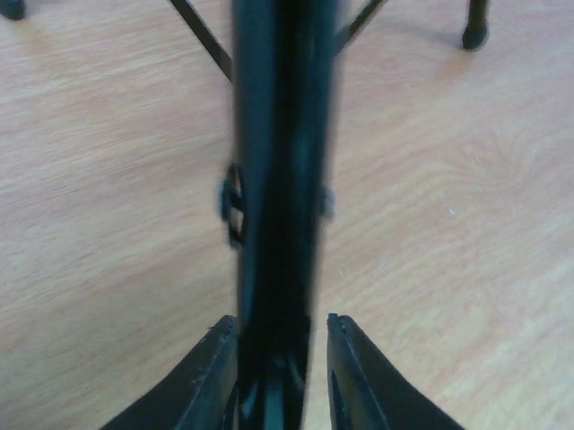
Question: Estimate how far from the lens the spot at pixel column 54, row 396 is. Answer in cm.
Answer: 14.6

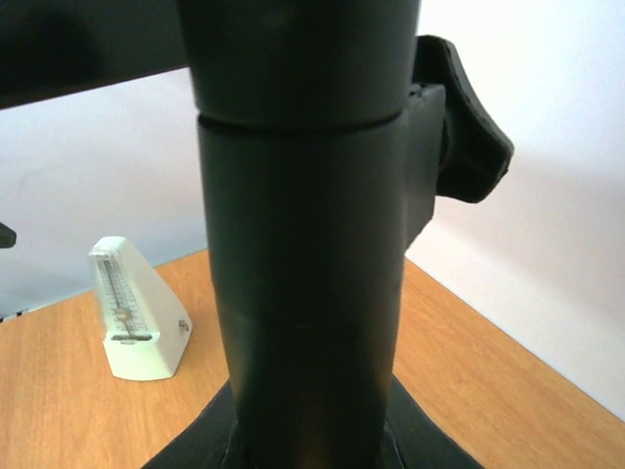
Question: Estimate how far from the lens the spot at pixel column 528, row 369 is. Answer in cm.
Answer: 49.5

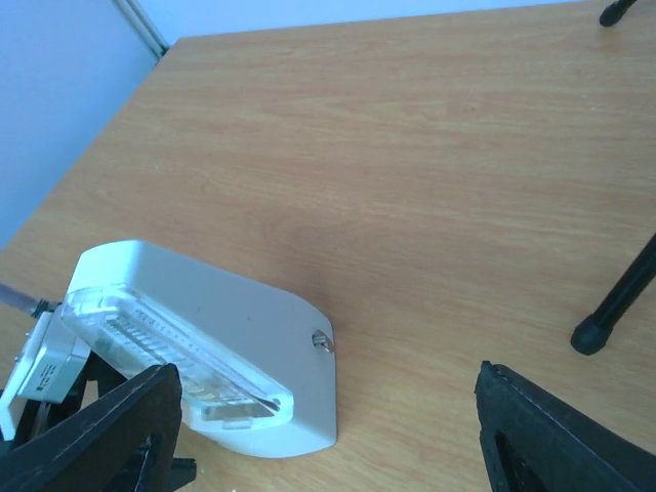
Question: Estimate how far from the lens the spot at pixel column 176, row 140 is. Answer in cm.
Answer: 58.5

